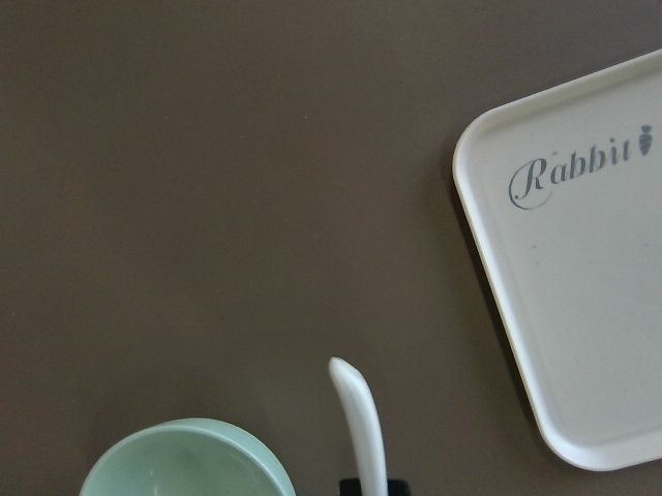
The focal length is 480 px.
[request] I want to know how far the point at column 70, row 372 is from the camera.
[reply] 0.335 m.
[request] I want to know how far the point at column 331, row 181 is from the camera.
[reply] 0.305 m.
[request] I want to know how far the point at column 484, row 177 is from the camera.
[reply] 0.290 m.
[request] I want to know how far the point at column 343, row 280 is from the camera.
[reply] 0.306 m.
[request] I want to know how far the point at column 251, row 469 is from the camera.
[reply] 0.309 m.
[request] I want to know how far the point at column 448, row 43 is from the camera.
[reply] 0.293 m.
